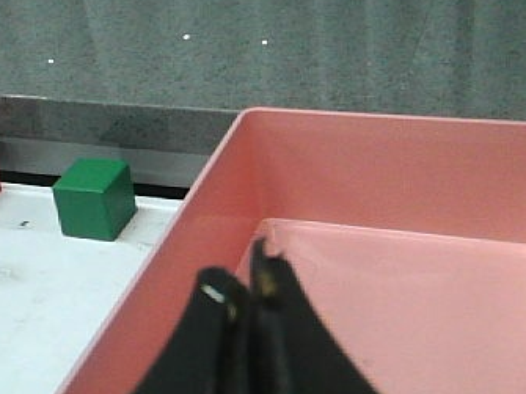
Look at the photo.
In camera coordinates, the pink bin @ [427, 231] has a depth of 60.5 centimetres.
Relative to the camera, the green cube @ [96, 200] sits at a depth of 62.5 centimetres.
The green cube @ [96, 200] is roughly 6.6 centimetres across.
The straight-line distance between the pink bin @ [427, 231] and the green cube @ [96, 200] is 26.4 centimetres.
